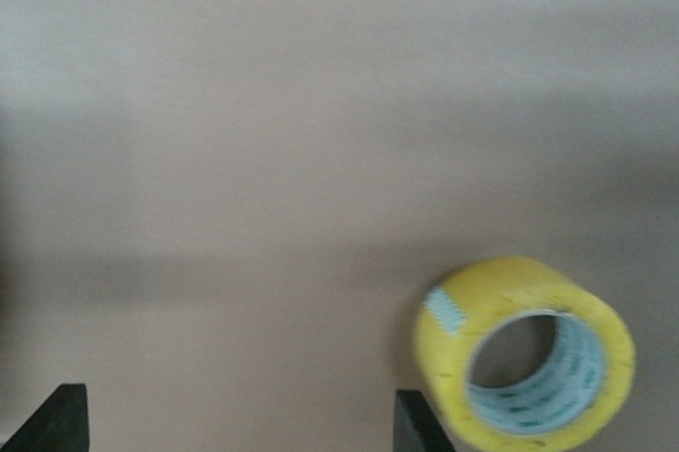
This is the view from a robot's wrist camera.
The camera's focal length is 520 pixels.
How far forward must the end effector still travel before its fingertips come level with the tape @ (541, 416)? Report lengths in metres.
0.145 metres ahead.
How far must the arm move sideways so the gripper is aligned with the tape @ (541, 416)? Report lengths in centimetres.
It's 17.2 centimetres right.
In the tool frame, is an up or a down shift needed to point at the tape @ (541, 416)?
It's down.
